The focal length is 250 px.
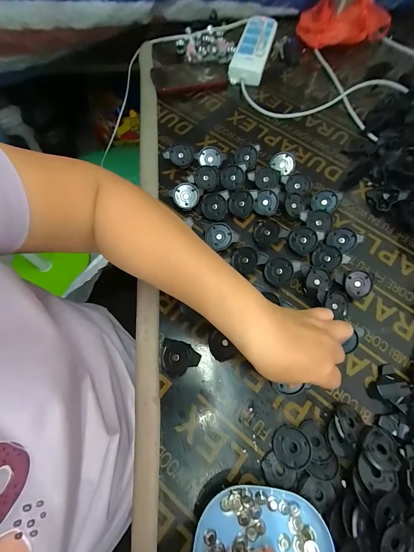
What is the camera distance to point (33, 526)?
0.168 metres

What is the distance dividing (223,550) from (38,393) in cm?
26.4

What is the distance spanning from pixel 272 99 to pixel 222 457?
26.67 inches

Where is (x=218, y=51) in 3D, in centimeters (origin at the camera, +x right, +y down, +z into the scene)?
(2.8, -54.4, 60.7)

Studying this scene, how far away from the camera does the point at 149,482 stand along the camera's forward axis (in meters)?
0.284

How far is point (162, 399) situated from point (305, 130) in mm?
574

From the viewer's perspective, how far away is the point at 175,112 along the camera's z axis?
549 mm

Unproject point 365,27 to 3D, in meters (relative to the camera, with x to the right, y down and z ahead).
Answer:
(0.400, -0.627, 0.631)

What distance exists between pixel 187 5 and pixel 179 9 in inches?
0.94

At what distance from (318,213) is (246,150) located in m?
0.179

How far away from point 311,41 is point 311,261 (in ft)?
2.031

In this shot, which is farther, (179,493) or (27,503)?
(179,493)

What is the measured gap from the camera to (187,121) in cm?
53.1

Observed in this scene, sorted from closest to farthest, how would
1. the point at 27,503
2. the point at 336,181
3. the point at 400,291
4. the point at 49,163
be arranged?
the point at 27,503 → the point at 49,163 → the point at 400,291 → the point at 336,181

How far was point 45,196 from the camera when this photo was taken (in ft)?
0.779

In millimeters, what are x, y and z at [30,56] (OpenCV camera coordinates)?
(-443, -552, 630)

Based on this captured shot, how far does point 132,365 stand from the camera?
0.379 meters

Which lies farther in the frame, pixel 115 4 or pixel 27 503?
pixel 115 4

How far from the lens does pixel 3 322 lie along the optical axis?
0.574 ft

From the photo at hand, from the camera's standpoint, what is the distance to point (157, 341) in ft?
1.136

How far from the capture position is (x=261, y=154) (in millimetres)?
481

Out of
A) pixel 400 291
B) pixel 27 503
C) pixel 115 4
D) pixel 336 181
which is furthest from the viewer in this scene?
pixel 115 4

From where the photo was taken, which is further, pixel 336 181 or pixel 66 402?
pixel 336 181
